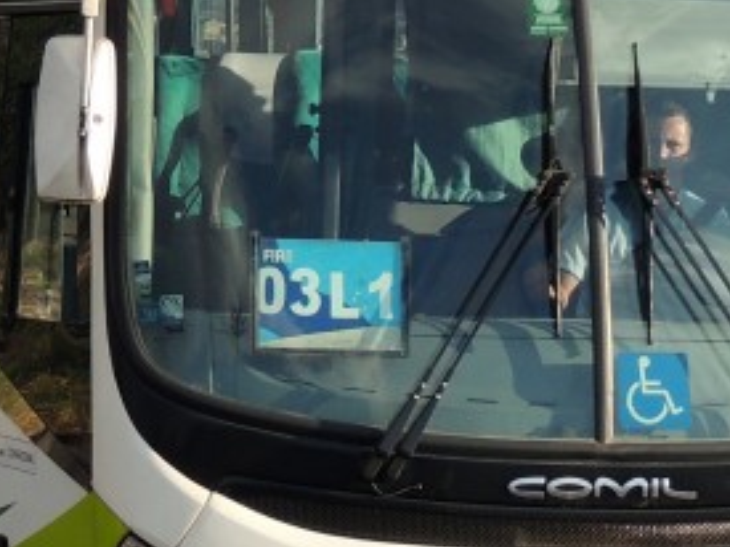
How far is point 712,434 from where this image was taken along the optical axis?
8201mm

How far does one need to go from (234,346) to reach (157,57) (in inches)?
27.6

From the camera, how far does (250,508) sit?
8054 mm

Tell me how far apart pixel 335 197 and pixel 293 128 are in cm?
19

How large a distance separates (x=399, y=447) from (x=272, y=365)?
373mm

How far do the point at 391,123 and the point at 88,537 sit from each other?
1.18 m

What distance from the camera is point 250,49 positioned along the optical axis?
838cm

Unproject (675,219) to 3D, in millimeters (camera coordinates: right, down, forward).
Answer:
(707, -124, 8352)

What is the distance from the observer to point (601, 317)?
820 cm

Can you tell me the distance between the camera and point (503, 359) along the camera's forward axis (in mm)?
8174

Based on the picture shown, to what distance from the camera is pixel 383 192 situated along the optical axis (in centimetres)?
836

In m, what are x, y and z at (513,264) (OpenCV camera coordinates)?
(0.33, -0.02, 8.24)

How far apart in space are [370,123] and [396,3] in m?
0.29

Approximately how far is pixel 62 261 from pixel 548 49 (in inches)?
48.4

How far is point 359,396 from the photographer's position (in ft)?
26.7

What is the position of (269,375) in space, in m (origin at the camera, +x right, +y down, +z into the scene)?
(-0.21, 0.23, 8.19)

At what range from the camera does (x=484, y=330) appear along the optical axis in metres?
8.18

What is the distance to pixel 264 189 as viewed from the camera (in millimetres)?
8351
